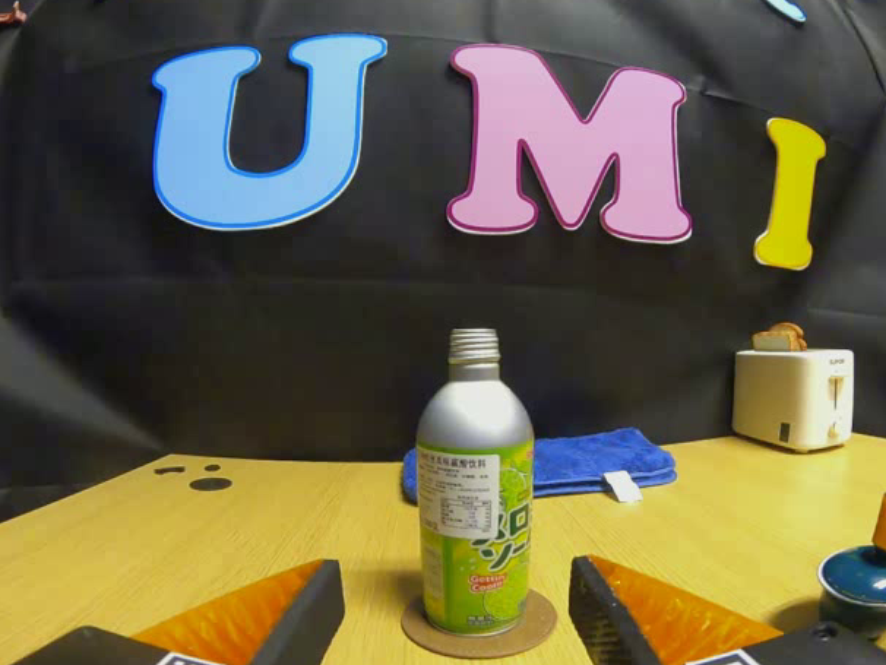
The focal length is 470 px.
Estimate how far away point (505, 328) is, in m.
0.601
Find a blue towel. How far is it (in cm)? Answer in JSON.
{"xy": [576, 461], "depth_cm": 54.3}
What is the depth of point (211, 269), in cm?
52.8
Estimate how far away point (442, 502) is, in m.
0.218
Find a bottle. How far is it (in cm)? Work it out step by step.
Location: (472, 427)
Endpoints: (417, 482), (532, 482)
Span in the image = 532 − 417 = 115 px
True span ≈ 5.7 cm
Depth = focal length × true span / span in the image = 470 × 5.7 / 115 = 23.3 cm
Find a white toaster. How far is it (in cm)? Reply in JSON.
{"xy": [790, 383], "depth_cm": 54.4}
